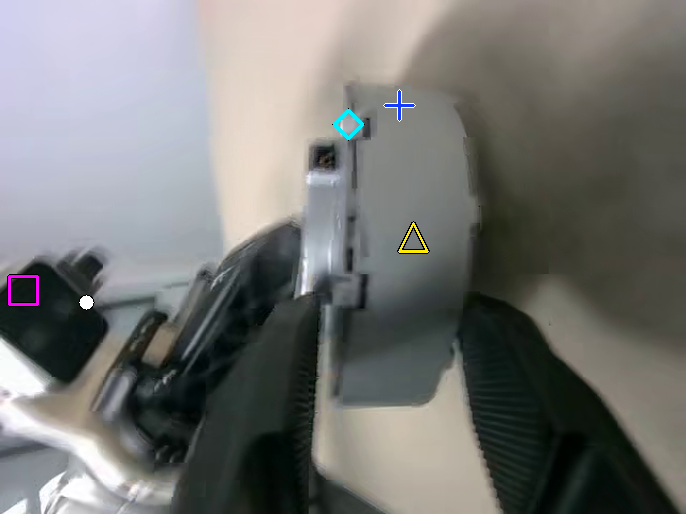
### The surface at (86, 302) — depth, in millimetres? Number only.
178

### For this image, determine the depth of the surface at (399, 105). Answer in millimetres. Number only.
90

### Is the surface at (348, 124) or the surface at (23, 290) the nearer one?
surface at (348, 124)

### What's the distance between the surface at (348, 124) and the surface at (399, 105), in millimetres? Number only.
12

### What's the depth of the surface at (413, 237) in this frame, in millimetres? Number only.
83

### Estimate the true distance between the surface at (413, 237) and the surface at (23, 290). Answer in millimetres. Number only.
156

